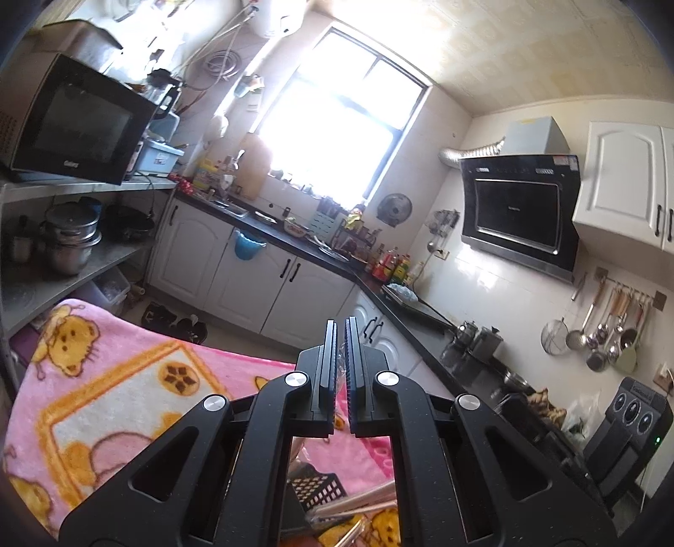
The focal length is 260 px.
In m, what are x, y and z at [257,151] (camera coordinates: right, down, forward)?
(-0.597, -0.883, 1.762)

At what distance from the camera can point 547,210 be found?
924mm

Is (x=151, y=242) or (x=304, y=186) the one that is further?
(x=304, y=186)

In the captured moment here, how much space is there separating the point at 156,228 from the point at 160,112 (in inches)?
28.97

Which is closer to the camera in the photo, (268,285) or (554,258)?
(554,258)

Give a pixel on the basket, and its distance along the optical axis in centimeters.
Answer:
[316,490], 27.3 centimeters

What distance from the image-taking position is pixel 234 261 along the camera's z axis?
1.433 metres

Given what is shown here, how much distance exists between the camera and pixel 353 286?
5.448 ft

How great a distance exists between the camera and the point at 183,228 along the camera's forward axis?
1.309 metres

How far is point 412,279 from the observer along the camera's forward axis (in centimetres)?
187.9

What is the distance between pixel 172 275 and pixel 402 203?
1.844 m

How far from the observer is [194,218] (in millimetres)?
1310

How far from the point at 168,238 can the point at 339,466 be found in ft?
4.763

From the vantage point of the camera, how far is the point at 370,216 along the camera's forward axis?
83.59 inches

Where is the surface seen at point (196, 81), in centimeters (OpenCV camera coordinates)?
(-90.1, -120.4, 116.2)

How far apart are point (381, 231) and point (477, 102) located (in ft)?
5.368

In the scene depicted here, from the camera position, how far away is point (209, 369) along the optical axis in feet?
1.635

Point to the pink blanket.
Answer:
(126,391)

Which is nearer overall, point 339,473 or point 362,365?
point 362,365
